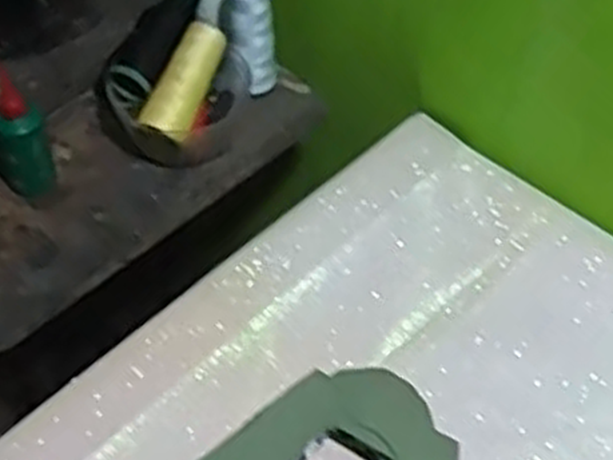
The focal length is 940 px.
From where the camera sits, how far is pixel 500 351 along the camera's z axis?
0.709 metres

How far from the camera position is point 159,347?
0.697m

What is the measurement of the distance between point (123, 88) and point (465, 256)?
318mm

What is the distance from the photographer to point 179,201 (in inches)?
31.63

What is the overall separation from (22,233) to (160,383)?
19.6cm

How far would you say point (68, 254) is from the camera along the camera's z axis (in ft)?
2.514

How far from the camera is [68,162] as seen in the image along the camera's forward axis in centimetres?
83.6

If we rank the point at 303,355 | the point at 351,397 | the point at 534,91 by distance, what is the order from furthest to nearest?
the point at 534,91
the point at 303,355
the point at 351,397

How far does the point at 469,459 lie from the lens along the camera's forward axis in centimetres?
64.1

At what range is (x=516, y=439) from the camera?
2.157 feet

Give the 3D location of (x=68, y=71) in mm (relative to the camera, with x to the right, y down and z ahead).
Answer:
(-221, -145, 886)

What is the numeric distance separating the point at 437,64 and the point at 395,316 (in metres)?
0.233

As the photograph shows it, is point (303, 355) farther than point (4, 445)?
Yes

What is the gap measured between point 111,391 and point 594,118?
0.425 metres

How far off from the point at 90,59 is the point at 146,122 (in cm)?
13.5

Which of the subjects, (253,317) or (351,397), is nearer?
(351,397)

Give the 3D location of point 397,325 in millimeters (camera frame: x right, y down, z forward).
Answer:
(70, 75, 721)

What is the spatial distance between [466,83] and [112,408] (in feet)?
1.329

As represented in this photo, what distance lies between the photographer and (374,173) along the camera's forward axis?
804 millimetres

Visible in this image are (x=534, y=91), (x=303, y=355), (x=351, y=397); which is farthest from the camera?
(x=534, y=91)

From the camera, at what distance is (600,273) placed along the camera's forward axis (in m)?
0.753

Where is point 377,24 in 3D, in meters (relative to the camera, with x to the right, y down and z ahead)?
(0.062, -0.178, 0.839)
